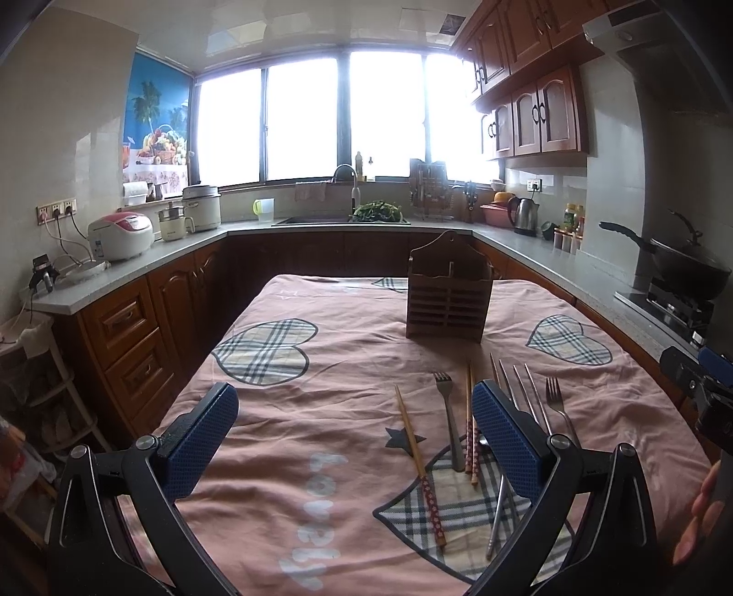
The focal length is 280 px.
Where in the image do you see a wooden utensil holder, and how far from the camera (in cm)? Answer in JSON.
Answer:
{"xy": [450, 297], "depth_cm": 45.7}

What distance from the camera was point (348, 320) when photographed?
55.5 centimetres

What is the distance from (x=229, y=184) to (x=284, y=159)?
53.3 cm

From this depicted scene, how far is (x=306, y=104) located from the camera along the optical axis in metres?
1.883

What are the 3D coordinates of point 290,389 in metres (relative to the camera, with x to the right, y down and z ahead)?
(-0.083, 0.118, 0.357)

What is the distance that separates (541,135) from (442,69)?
1.344 metres

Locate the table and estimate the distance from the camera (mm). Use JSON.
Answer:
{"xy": [321, 367], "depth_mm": 406}

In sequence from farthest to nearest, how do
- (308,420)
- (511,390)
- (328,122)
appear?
(328,122) > (511,390) > (308,420)

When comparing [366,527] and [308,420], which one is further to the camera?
[308,420]

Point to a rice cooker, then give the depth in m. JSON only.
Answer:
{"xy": [121, 234], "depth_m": 0.882}

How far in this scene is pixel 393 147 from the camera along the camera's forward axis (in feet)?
6.515

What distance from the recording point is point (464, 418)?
0.304 meters

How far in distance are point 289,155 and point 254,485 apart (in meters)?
2.324

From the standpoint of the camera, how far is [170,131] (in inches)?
63.58

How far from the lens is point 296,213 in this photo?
78.68 inches

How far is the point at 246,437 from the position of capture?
10.85 inches

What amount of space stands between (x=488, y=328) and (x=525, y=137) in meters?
1.322

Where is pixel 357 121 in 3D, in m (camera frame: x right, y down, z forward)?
(0.039, -1.428, 1.928)

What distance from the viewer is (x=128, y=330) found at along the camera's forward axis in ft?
2.595

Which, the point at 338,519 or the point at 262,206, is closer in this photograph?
the point at 338,519
